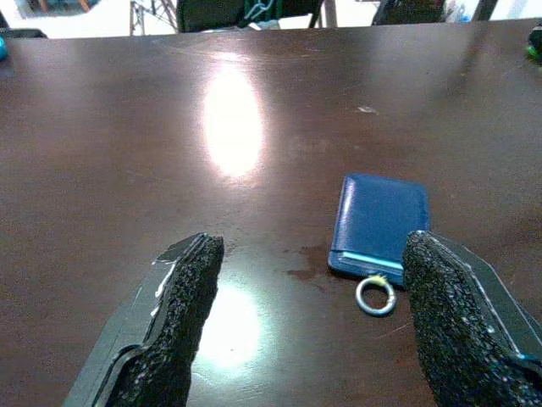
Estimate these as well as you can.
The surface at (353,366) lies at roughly 19 cm from the camera.
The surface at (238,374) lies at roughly 18 cm from the camera.
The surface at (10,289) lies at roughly 23 cm from the camera.
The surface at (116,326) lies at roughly 7 cm from the camera.
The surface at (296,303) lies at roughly 21 cm from the camera.
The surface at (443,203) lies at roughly 28 cm from the camera.
